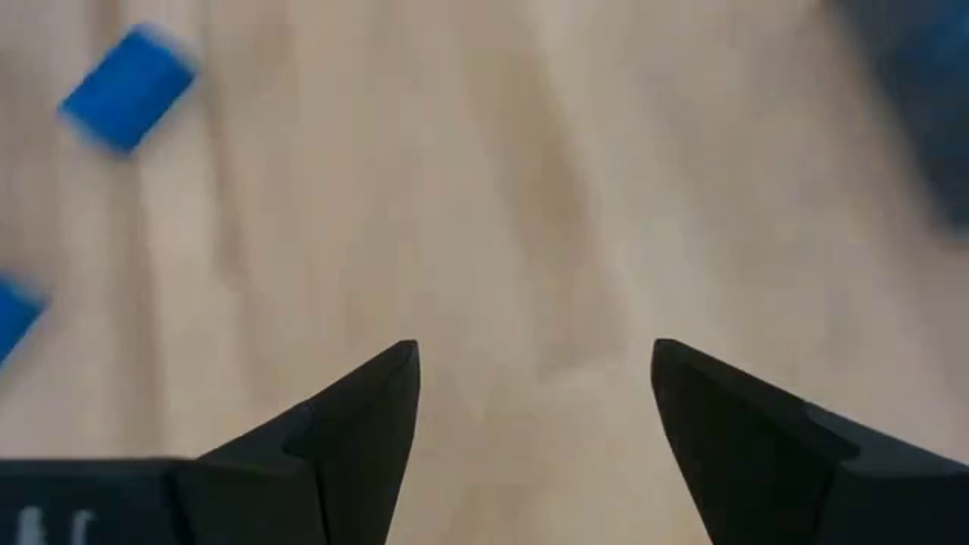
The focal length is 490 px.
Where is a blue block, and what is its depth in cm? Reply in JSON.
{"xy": [143, 76], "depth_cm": 25.9}
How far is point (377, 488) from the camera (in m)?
0.080
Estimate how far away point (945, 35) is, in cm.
22.4
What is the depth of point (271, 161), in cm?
27.0
